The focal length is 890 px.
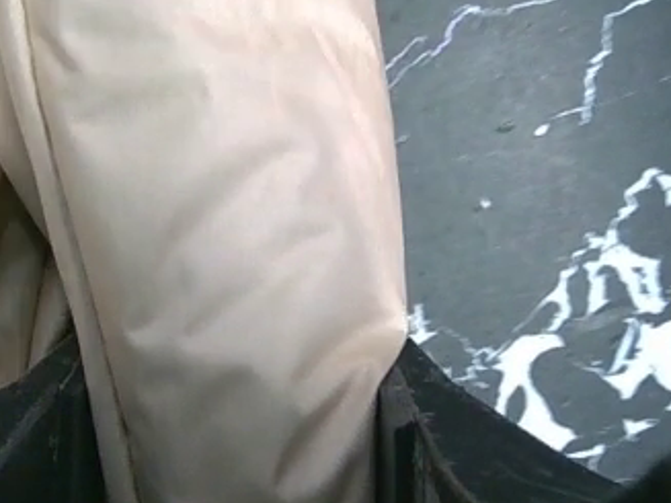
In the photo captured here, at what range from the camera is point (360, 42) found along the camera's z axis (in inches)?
4.67

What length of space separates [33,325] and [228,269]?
0.153ft

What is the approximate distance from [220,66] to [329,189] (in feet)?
0.068

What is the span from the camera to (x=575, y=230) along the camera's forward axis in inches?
7.04

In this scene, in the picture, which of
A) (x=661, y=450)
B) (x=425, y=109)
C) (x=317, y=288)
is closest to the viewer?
(x=317, y=288)

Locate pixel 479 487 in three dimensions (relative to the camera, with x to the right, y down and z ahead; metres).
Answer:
(0.012, 0.020, 0.075)

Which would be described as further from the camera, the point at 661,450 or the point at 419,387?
the point at 661,450

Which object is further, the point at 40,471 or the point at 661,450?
the point at 661,450

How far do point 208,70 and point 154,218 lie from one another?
0.018 m

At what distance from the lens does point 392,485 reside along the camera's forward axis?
103 millimetres

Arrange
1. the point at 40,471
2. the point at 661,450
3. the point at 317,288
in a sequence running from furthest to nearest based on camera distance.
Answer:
the point at 661,450 → the point at 317,288 → the point at 40,471

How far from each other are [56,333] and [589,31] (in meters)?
0.113

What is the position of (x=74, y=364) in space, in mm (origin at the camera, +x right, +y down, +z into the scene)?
(-34, 15, 114)

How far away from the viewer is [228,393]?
0.350 ft

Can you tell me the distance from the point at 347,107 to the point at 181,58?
24mm

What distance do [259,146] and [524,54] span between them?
81 millimetres

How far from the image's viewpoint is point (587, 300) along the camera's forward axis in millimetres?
183

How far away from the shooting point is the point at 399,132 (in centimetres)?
16.5

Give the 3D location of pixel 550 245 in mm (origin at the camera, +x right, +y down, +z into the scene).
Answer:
(42, -1, 178)

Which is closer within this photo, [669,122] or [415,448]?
[415,448]

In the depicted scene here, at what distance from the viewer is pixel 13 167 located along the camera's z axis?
4.34 inches

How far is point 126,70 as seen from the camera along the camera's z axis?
100mm

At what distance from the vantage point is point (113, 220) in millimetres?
101
